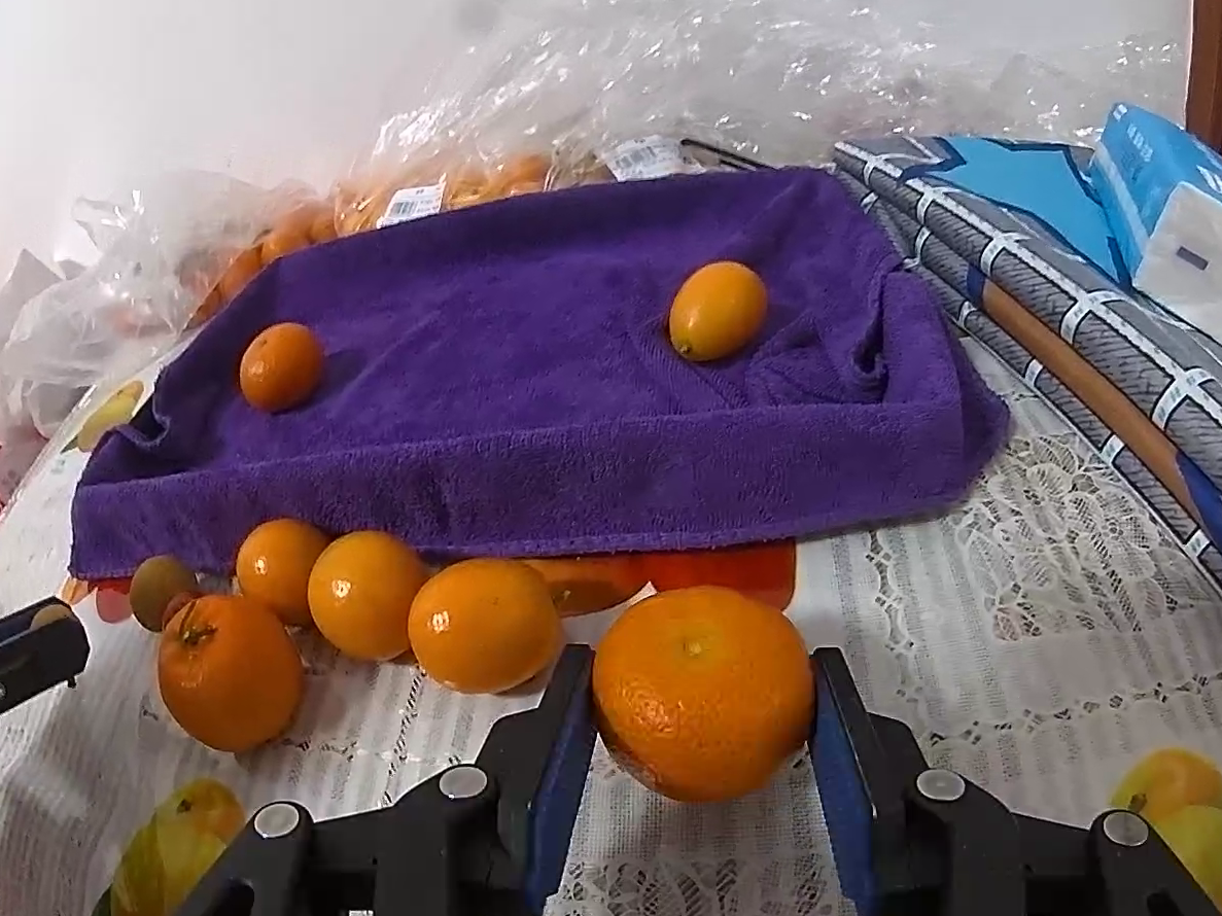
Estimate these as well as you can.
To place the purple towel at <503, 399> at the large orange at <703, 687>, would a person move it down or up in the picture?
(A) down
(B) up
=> A
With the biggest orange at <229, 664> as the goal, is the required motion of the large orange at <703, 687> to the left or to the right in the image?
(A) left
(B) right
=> A
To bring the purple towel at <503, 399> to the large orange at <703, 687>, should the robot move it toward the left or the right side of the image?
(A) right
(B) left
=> A
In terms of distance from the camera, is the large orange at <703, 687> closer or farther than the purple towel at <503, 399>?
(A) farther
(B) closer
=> B
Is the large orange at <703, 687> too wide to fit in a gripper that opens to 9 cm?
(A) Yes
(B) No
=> B
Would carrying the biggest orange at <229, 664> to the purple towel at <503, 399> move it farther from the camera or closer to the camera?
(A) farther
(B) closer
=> A
